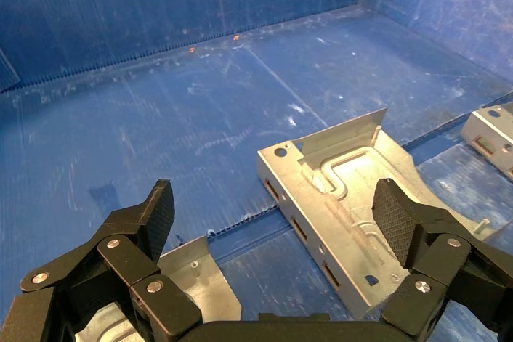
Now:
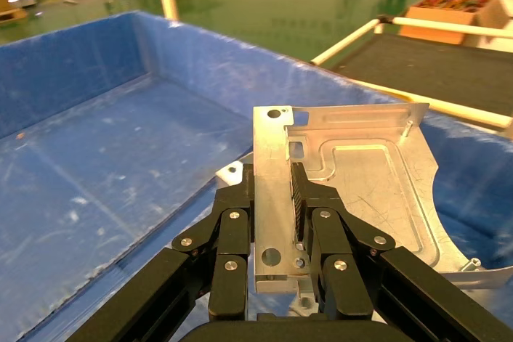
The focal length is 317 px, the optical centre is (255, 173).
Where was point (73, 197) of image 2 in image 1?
[289, 103]
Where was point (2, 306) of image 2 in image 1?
[228, 183]
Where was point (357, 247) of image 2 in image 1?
on the gripper
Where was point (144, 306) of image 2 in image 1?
on the gripper
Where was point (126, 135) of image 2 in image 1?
[341, 57]
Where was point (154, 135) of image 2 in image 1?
[373, 64]
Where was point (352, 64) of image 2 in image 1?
out of view
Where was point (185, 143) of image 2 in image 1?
[410, 79]
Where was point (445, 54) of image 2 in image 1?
out of view
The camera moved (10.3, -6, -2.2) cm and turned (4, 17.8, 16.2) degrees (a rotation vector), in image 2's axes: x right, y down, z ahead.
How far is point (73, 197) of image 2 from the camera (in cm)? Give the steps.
Match in image 1: (289, 103)
Lens distortion: small
With the camera's turn undone = (289, 103) rotated by (-4, -17.8, -16.2) degrees = (173, 132)
Disparity in x = 173 - 73 = 100 px
Pixels from centre = 173 - 255 = -82 px
Depth = (focal length · move right - pixels from centre · move ahead) / disparity = (317 · 10.3 - (-82) · (-2.2)) / 100 = (3265.1 - 180.4) / 100 = 3084.7 / 100 = 30.8 cm
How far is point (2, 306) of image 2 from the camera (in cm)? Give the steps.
Match in image 1: (228, 183)
Lens distortion: small
With the camera's turn undone = (228, 183) rotated by (-4, -17.8, -16.2) degrees = (131, 229)
Disparity in x = 131 - 2 = 129 px
Pixels from centre = 131 - 255 = -124 px
Depth = (focal length · move right - pixels from centre · move ahead) / disparity = (317 · 10.3 - (-124) · (-2.2)) / 129 = (3265.1 - 272.8) / 129 = 2992.3 / 129 = 23.2 cm
